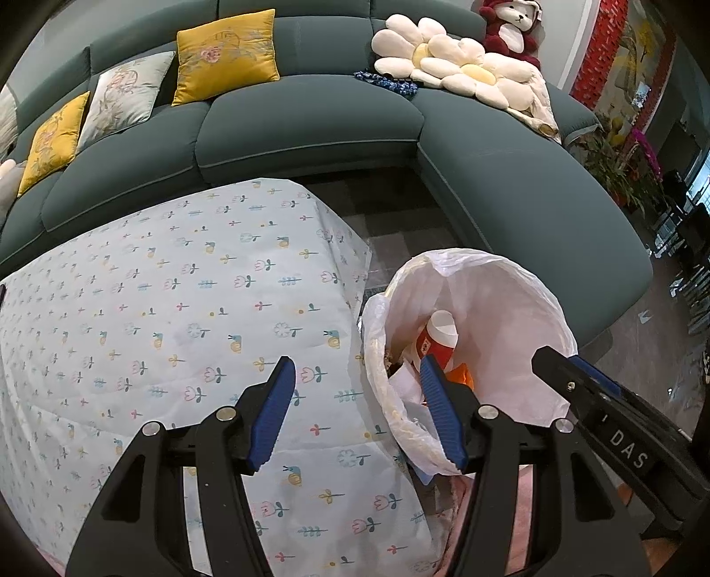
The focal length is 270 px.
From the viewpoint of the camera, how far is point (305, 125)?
659 mm

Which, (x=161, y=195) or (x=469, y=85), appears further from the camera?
(x=469, y=85)

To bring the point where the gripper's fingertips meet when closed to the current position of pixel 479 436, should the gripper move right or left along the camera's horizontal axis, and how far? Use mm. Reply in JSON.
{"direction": "right", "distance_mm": 38}

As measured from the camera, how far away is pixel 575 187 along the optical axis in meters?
0.582

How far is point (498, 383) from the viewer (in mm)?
362

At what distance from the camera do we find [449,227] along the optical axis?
3.312 ft

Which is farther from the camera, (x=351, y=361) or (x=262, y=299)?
(x=262, y=299)

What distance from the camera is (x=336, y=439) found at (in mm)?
210

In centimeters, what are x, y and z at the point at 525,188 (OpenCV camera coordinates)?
(40.7, -23.9, 53.6)

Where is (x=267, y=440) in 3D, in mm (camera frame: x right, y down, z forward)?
(-29, 50, 77)

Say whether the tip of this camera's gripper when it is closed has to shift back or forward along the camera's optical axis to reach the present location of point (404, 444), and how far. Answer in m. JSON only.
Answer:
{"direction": "forward", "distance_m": 0.070}

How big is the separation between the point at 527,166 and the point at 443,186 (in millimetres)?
258

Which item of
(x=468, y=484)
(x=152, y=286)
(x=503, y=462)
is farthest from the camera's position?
(x=152, y=286)

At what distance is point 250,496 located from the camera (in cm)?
17.3

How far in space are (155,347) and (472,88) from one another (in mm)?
1285

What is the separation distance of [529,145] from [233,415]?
3.169 feet

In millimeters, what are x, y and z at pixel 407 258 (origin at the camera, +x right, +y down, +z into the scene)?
(173, -100, 908)

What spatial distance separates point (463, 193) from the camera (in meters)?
0.616

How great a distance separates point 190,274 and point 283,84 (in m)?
0.833

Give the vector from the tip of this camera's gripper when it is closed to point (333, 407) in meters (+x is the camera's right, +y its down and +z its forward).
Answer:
(-0.019, 0.071, 0.095)

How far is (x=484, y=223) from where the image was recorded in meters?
0.565

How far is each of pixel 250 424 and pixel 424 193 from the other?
115.9 cm

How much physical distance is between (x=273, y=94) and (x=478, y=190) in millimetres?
692

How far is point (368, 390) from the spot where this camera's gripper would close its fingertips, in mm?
120

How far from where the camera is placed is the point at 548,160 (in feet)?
2.068

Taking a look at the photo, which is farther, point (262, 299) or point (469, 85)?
point (469, 85)

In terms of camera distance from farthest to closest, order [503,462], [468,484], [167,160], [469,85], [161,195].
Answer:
1. [469,85]
2. [161,195]
3. [167,160]
4. [468,484]
5. [503,462]
